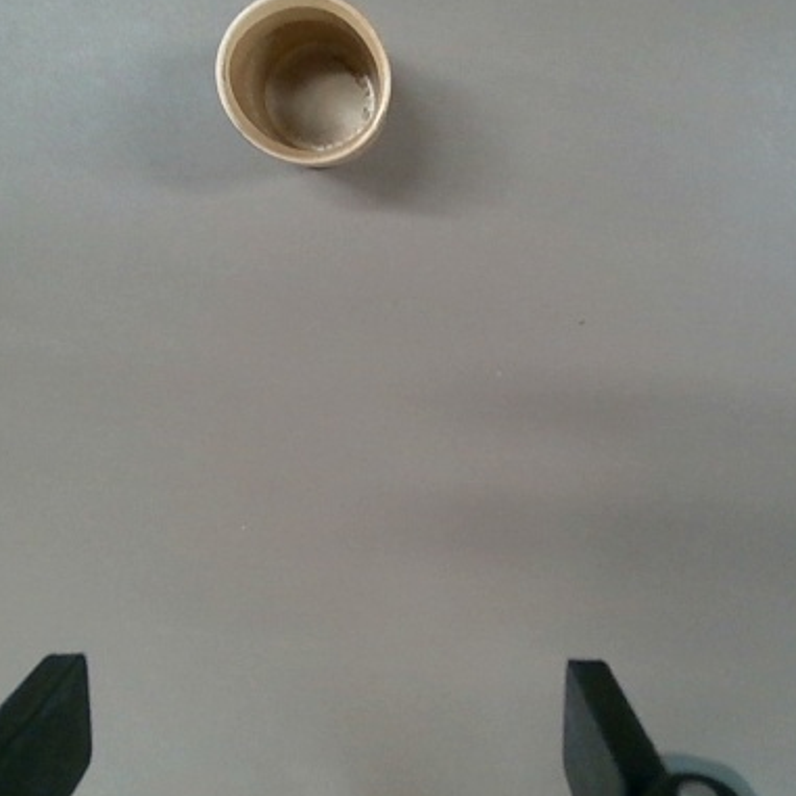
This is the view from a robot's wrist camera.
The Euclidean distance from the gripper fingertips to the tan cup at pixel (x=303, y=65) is 16 inches.
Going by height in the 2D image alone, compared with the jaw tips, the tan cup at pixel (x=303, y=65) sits higher.
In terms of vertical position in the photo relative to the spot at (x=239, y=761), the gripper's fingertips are further up.
